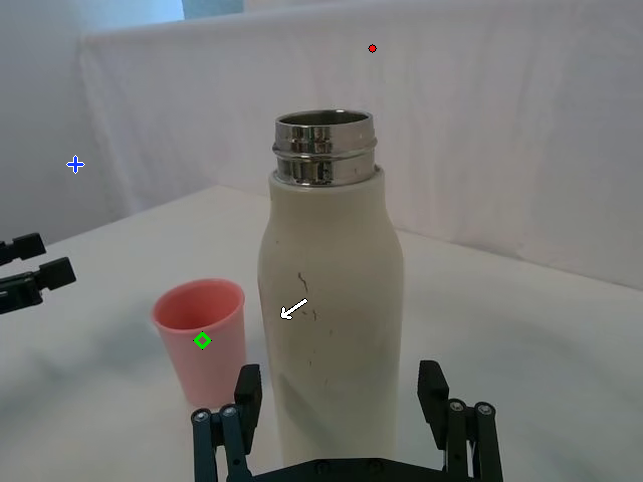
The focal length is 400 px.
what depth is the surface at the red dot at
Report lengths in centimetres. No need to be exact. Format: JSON {"answer_cm": 48}
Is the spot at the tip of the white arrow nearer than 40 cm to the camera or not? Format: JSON {"answer": true}
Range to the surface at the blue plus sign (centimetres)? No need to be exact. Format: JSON {"answer_cm": 90}
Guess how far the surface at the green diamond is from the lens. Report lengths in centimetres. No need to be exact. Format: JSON {"answer_cm": 27}
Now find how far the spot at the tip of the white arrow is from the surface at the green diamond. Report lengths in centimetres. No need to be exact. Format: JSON {"answer_cm": 13}
